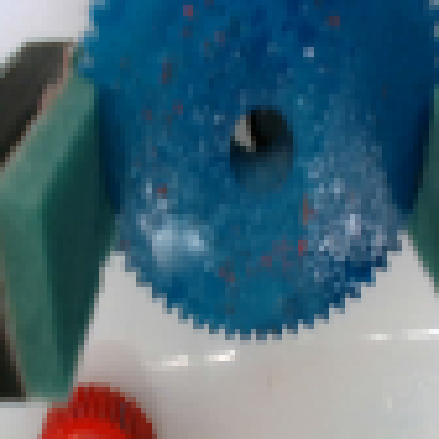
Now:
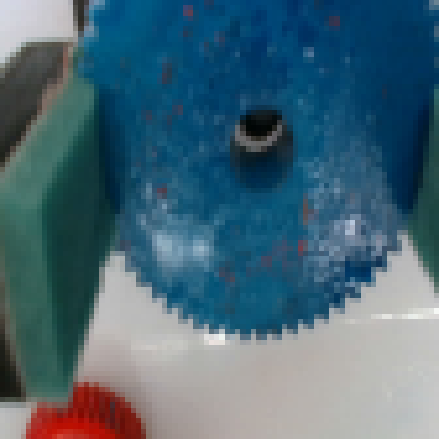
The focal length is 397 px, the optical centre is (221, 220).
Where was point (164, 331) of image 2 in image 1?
[171, 336]
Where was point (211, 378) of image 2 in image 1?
[216, 381]
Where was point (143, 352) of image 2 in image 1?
[150, 356]
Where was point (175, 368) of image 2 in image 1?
[180, 371]
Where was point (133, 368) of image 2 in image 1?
[139, 371]
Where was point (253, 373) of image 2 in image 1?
[256, 375]
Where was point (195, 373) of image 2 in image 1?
[201, 376]
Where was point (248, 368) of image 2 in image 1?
[251, 370]
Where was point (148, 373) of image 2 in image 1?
[155, 376]
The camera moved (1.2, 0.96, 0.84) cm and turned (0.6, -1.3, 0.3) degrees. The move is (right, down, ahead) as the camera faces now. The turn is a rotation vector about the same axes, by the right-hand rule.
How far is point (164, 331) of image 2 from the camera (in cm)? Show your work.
Match in image 1: (171, 336)
Lens distortion: small
With the camera's turn undone = (171, 336) rotated by (-0.6, 1.3, -0.3) degrees = (181, 340)
Parallax in x = 181 - 164 = 17 px
Pixels from centre = 181 - 221 = -40 px
Depth = (focal length · move right - pixels from centre · move ahead) / parallax = (397 · 1.2 - (-40) · 0.84) / 17 = (476.4 - (-33.6)) / 17 = 510 / 17 = 30.0 cm
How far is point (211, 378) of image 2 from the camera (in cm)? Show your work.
Match in image 1: (216, 381)
Lens distortion: too large to triangulate
Depth by eye ≈ 31.5 cm
